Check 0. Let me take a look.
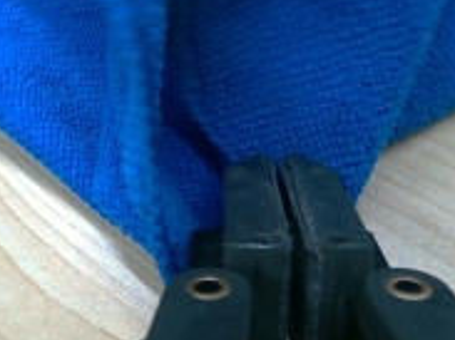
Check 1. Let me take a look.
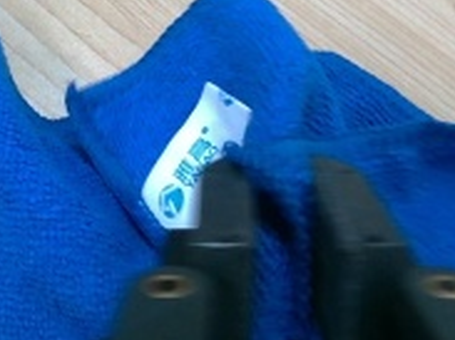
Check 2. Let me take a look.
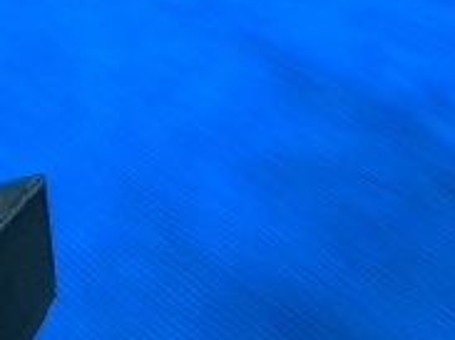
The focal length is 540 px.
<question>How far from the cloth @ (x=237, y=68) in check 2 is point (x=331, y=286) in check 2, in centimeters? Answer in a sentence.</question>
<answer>Point (x=331, y=286) in check 2 and the cloth @ (x=237, y=68) in check 2 are 8.4 cm apart.</answer>
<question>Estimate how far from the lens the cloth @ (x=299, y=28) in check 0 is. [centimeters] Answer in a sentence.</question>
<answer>Along the camera's viewing axis, the cloth @ (x=299, y=28) in check 0 is 12.7 cm out.</answer>
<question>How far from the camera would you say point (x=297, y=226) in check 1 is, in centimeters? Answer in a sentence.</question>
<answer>Relative to the camera, point (x=297, y=226) in check 1 sits at a depth of 9.4 cm.</answer>
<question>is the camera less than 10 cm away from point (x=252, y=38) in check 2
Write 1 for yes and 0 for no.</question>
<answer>0</answer>
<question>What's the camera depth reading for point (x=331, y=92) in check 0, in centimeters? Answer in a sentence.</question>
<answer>Point (x=331, y=92) in check 0 lies at roughly 10.9 cm from the camera.</answer>
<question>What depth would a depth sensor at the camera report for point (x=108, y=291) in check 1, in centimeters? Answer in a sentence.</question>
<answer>Point (x=108, y=291) in check 1 appears at a camera distance of 10.6 cm.</answer>
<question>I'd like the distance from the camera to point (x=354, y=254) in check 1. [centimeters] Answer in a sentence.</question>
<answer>Point (x=354, y=254) in check 1 sits 7.4 cm from the camera.</answer>
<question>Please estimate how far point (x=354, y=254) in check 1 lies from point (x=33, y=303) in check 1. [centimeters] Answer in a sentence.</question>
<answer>The vector from point (x=354, y=254) in check 1 to point (x=33, y=303) in check 1 has a length of 6.3 cm.</answer>
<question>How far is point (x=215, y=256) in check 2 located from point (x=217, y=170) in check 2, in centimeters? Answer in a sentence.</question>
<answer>The real-world distance between point (x=215, y=256) in check 2 and point (x=217, y=170) in check 2 is approximately 2.9 cm.</answer>
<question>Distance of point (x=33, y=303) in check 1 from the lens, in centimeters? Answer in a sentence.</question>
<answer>Point (x=33, y=303) in check 1 lies at roughly 10.2 cm from the camera.</answer>
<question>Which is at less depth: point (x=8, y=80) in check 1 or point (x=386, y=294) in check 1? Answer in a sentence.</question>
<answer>Between point (x=8, y=80) in check 1 and point (x=386, y=294) in check 1, the one more in the foreground is point (x=386, y=294) in check 1.</answer>
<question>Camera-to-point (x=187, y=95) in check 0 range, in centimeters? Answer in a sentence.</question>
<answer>The distance between the lens and point (x=187, y=95) in check 0 is 11.5 cm.</answer>
